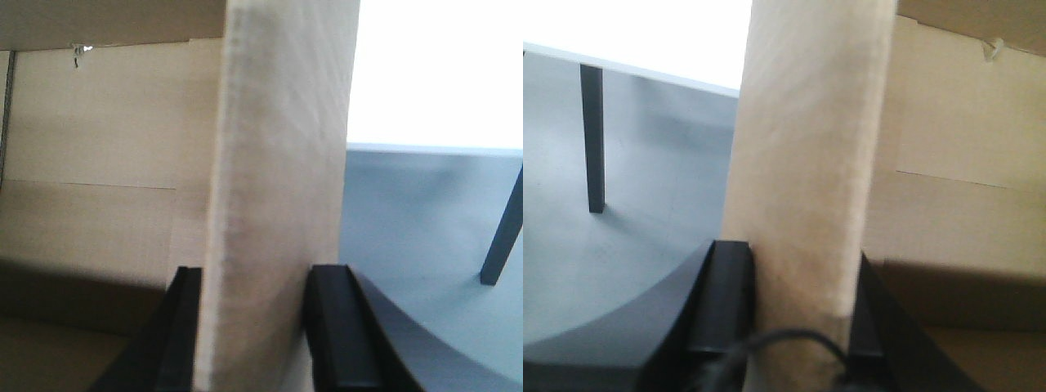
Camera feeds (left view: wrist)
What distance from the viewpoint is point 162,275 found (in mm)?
348

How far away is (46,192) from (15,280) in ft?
0.294

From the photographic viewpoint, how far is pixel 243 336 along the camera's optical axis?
0.074 meters

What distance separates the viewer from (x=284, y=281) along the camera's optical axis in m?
0.090

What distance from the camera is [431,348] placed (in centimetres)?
7.3

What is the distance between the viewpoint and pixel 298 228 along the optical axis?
0.349 ft

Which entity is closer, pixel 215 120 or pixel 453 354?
pixel 453 354

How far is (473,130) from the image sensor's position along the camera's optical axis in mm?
484

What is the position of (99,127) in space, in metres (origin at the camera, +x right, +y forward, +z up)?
(-0.150, 0.377, 0.052)

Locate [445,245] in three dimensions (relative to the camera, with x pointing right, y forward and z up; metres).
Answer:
(0.512, 1.134, -0.178)

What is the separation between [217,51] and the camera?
0.343 meters

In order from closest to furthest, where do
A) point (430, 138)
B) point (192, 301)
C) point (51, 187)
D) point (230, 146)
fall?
point (230, 146) → point (192, 301) → point (51, 187) → point (430, 138)

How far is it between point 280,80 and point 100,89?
0.338 metres

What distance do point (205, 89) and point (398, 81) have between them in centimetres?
27.5

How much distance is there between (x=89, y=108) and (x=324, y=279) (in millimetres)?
344

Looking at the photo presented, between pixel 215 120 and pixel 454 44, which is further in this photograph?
pixel 454 44

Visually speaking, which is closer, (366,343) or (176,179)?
(366,343)

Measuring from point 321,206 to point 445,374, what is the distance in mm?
82

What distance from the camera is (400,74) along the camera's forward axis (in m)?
0.505

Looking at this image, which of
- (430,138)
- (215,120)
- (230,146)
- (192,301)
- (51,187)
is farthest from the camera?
(430,138)

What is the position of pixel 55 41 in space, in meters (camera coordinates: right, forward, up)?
(-0.190, 0.376, 0.131)

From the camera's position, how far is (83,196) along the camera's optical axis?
0.380m

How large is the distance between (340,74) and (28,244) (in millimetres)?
357
